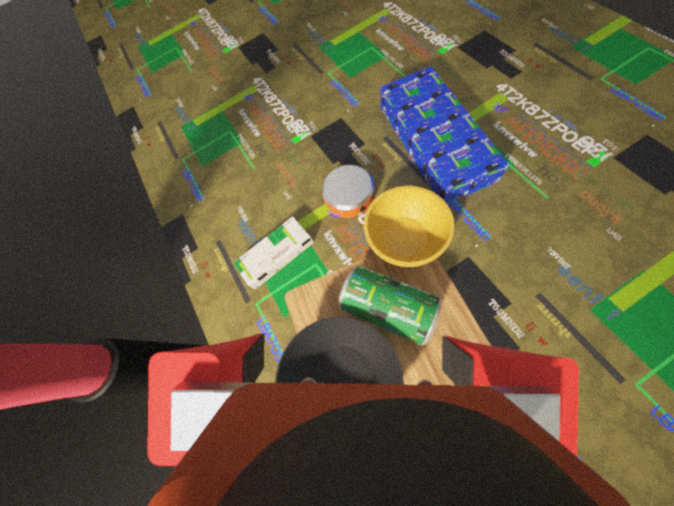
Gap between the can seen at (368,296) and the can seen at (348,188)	9.6 cm
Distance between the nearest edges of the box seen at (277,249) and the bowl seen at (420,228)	8.8 cm
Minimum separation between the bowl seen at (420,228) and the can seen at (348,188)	1.9 cm
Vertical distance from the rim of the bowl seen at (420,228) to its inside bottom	4.5 cm
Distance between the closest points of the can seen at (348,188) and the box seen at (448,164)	8.6 cm
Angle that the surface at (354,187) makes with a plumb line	90°
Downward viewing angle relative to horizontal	68°
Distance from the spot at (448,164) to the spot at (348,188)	15.6 cm
